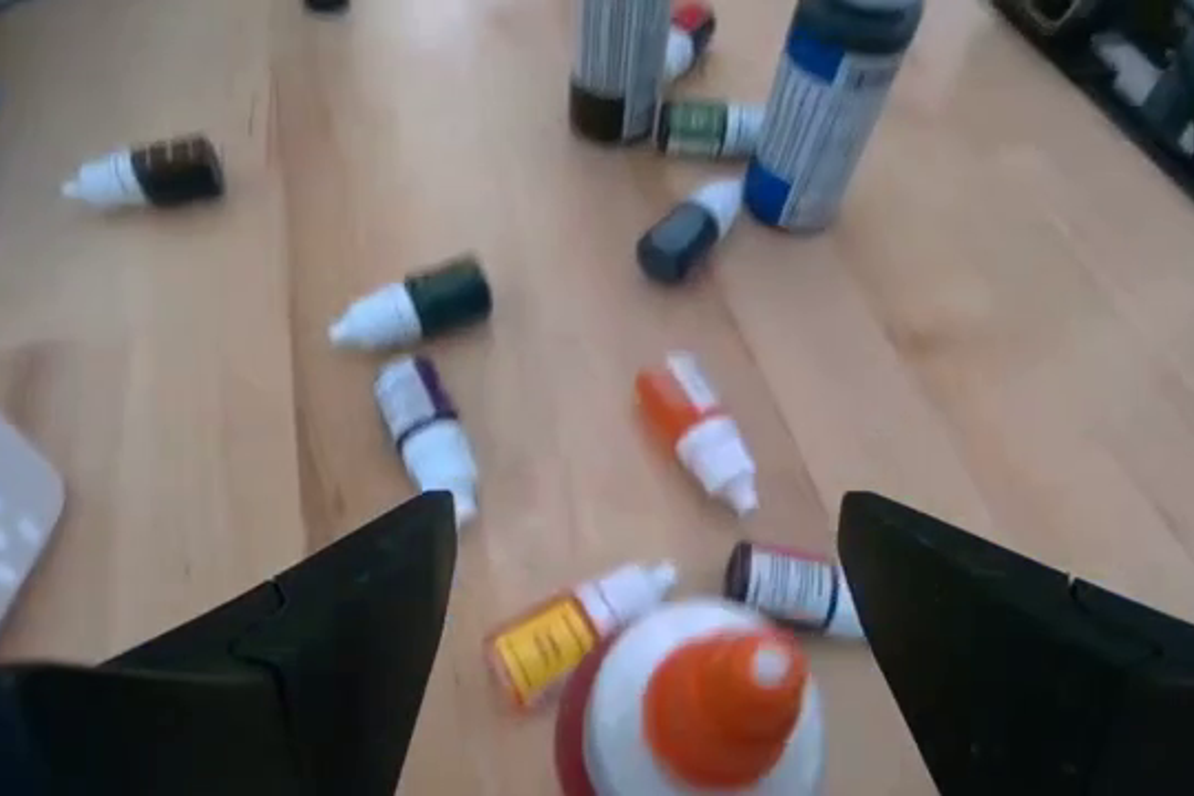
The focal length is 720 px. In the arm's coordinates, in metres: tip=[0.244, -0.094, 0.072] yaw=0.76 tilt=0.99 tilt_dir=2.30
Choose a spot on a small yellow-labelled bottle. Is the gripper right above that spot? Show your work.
Small yellow-labelled bottle: at (545, 640)
Spot straight below the gripper: (617, 678)
Offset right in the image ≈ -0.018 m
Offset up in the image ≈ 0.003 m
Image right, in the arm's axes = (cos(yaw), sin(yaw)) = (cos(0.76), sin(0.76)) = (0.725, 0.689)
Image up, in the arm's axes = (-sin(yaw), cos(yaw)) = (-0.689, 0.725)
Move = offset right · image right + offset up · image up = -0.018 · (0.725, 0.689) + 0.003 · (-0.689, 0.725) = (-0.015, -0.010) m
New position = tip + move = (0.244, -0.094) + (-0.015, -0.010) = (0.229, -0.104) m
Distance to move = √((-0.015)² + (-0.010)²) = 0.018 m
Lined up (within 0.02 m)? 0.018 < 0.02, so yes
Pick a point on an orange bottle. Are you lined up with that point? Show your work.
Orange bottle: at (682, 410)
Spot straight below the gripper: (617, 678)
Offset right in the image ≈ 0.017 m
Offset up in the image ≈ 0.065 m
Image right, in the arm's axes = (cos(yaw), sin(yaw)) = (cos(0.76), sin(0.76)) = (0.725, 0.689)
Image up, in the arm's axes = (-sin(yaw), cos(yaw)) = (-0.689, 0.725)
Move = offset right · image right + offset up · image up = 0.017 · (0.725, 0.689) + 0.065 · (-0.689, 0.725) = (-0.032, 0.059) m
New position = tip + move = (0.244, -0.094) + (-0.032, 0.059) = (0.212, -0.035) m
Distance to move = √((-0.032)² + 0.059²) = 0.067 m
Lined up (within 0.02 m)? 0.067 ≥ 0.02, so no
